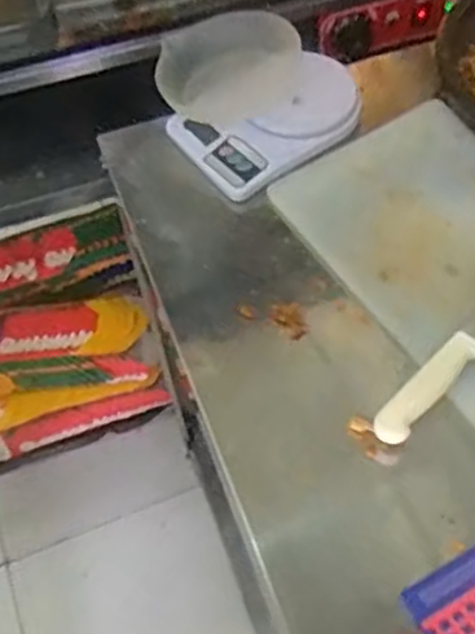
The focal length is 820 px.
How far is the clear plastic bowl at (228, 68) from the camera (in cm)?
89.7
